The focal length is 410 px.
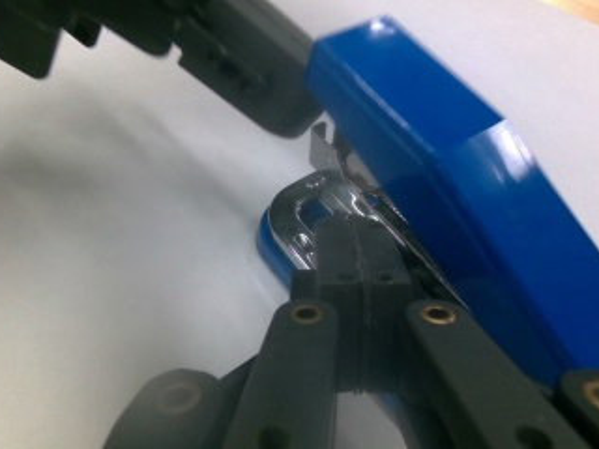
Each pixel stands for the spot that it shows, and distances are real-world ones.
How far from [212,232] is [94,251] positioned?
0.128ft

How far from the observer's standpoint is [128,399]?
108 mm

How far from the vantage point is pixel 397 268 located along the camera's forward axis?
7.4 centimetres

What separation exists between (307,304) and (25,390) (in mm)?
91

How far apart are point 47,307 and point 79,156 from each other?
0.068 meters

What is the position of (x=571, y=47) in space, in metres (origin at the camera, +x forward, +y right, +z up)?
(0.225, 0.155, 0.101)

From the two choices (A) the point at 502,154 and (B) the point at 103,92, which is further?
(B) the point at 103,92

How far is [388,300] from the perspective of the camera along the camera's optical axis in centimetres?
7.1

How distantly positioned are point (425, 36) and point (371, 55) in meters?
0.164

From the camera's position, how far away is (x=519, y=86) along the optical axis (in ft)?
0.658

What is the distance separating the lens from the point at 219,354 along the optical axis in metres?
0.116

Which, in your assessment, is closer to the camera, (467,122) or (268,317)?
(467,122)

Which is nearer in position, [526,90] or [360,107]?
[360,107]

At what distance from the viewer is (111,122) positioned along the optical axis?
0.179 m

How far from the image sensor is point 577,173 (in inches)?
6.42

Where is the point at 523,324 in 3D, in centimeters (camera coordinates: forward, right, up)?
(7.0, 3.9, -1.7)

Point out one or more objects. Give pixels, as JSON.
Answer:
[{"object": "metal plate", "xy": [311, 219]}]

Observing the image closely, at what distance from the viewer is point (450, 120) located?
87 mm
